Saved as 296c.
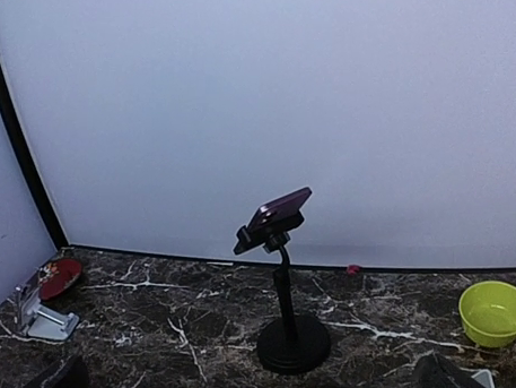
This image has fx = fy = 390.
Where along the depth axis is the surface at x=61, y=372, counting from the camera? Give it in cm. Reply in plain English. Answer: The surface at x=61, y=372 has a depth from the camera of 8.1 cm.
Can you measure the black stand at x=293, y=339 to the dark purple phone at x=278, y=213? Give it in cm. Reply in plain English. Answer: The black stand at x=293, y=339 and the dark purple phone at x=278, y=213 are 22.7 cm apart.
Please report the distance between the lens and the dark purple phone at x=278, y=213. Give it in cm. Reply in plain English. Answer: The distance between the lens and the dark purple phone at x=278, y=213 is 43.0 cm.
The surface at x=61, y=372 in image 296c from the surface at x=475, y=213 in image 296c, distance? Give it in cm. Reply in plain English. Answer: The vector from the surface at x=61, y=372 in image 296c to the surface at x=475, y=213 in image 296c has a length of 66.2 cm.
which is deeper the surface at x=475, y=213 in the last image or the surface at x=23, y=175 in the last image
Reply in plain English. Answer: Out of the surface at x=475, y=213 in the last image and the surface at x=23, y=175 in the last image, the one further from the camera is the surface at x=23, y=175 in the last image.
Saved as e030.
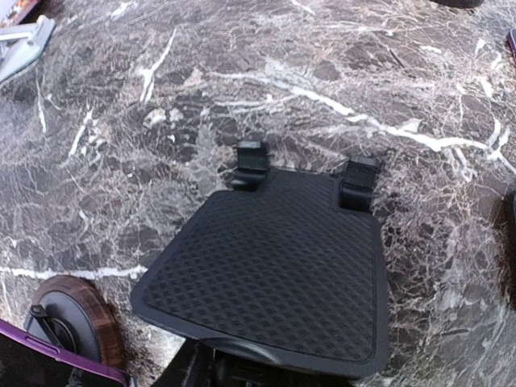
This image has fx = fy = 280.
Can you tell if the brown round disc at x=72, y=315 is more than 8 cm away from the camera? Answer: yes
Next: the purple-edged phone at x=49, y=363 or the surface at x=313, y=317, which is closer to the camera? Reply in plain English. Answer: Of the purple-edged phone at x=49, y=363 and the surface at x=313, y=317, the camera is closer to the surface at x=313, y=317.
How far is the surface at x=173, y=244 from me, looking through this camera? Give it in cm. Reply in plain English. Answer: From the lens, the surface at x=173, y=244 is about 8.8 cm away.
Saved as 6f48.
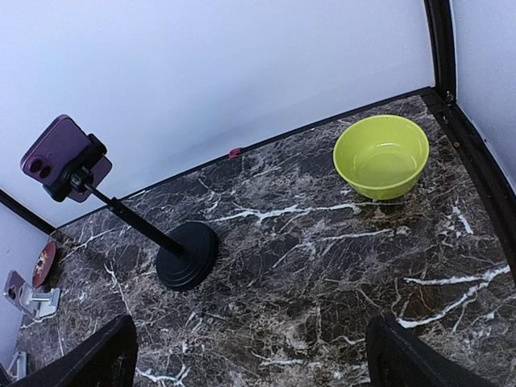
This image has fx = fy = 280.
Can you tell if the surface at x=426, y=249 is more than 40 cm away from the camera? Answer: no
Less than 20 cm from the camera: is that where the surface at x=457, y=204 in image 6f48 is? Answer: no
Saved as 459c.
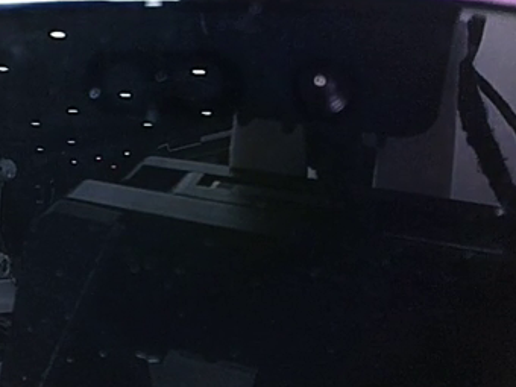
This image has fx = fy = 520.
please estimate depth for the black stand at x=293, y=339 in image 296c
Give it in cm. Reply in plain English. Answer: The black stand at x=293, y=339 in image 296c has a depth from the camera of 54.4 cm.
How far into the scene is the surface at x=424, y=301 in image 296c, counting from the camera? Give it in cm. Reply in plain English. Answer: From where the picture was taken, the surface at x=424, y=301 in image 296c is about 58.3 cm away.
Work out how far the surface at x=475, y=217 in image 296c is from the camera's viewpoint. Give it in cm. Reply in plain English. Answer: The distance between the lens and the surface at x=475, y=217 in image 296c is 59.5 cm.
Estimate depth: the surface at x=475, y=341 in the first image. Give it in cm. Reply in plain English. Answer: In camera coordinates, the surface at x=475, y=341 in the first image has a depth of 46.2 cm.
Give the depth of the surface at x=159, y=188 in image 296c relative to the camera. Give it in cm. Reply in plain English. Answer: From the lens, the surface at x=159, y=188 in image 296c is about 78.9 cm away.
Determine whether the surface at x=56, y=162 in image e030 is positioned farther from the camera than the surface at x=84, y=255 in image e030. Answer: yes
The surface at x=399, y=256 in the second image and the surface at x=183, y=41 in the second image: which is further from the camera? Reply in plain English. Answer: Checking the surface at x=399, y=256 in the second image against the surface at x=183, y=41 in the second image, the farther from the camera turns out to be the surface at x=183, y=41 in the second image.
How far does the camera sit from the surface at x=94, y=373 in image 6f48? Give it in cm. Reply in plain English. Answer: The surface at x=94, y=373 in image 6f48 sits 6.2 cm from the camera.
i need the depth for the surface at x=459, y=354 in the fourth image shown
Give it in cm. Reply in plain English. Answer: The surface at x=459, y=354 in the fourth image shown lies at roughly 4.8 cm from the camera.
